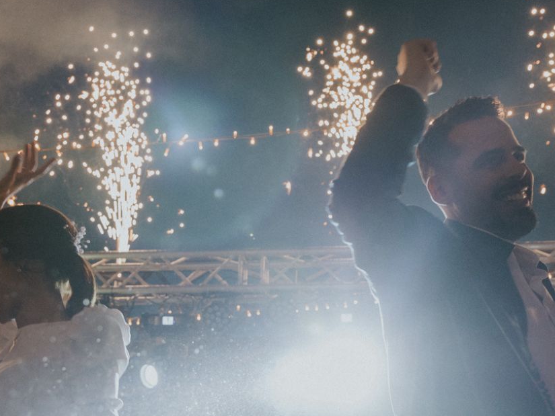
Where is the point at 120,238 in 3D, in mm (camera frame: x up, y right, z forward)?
(-644, -3157, 14279)

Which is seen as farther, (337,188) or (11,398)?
(11,398)

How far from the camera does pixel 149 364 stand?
13382mm

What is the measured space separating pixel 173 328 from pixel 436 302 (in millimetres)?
12622

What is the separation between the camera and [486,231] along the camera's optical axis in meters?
1.76

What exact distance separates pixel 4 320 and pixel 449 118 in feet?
4.90

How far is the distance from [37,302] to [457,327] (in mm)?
1345

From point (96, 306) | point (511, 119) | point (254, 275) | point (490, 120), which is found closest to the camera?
point (490, 120)

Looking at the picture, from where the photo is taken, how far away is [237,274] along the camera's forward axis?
1117 cm

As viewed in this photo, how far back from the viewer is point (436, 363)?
152 centimetres

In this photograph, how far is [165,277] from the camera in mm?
11887

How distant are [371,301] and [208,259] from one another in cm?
266

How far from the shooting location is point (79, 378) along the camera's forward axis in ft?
6.68

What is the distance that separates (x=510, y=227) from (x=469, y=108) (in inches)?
13.6

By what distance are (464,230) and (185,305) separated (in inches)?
427

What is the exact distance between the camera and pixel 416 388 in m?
1.53

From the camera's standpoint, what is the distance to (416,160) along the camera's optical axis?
2040 mm

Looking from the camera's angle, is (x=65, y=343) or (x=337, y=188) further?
(x=65, y=343)

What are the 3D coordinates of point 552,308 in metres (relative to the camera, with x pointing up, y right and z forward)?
(-0.24, 0.65, 1.68)

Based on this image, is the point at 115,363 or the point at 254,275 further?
the point at 254,275

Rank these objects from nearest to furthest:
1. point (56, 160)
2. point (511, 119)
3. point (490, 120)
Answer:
point (490, 120) → point (56, 160) → point (511, 119)

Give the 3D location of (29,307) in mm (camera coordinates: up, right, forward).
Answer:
(-317, -780, 2228)

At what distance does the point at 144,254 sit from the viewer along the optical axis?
10.9 metres
